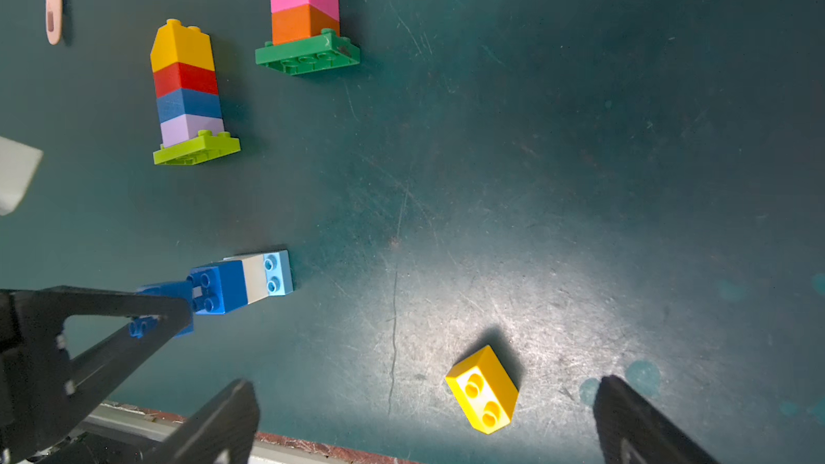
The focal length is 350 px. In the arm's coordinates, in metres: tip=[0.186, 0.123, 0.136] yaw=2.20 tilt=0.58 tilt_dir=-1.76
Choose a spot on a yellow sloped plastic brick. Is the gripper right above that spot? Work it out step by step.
Yellow sloped plastic brick: at (183, 44)
Spot straight below the gripper: (507, 282)
Error right in the image ~ -0.250 m
Error up in the image ~ 0.158 m
Image right, in the arm's axes = (cos(yaw), sin(yaw)) = (cos(2.20), sin(2.20)) = (-0.589, 0.808)
Image up, in the arm's axes = (-sin(yaw), cos(yaw)) = (-0.808, -0.589)
Move = error right * image right + error up * image up = -0.250 * (-0.589, 0.808) + 0.158 * (-0.808, -0.589) = (0.020, -0.295) m
Target = tip + move = (0.186, 0.123) + (0.020, -0.295) = (0.206, -0.172) m
Distance to move = sqrt(0.020**2 + (-0.295)**2) = 0.296 m
Lined up (within 0.02 m)? 0.296 >= 0.02, so no
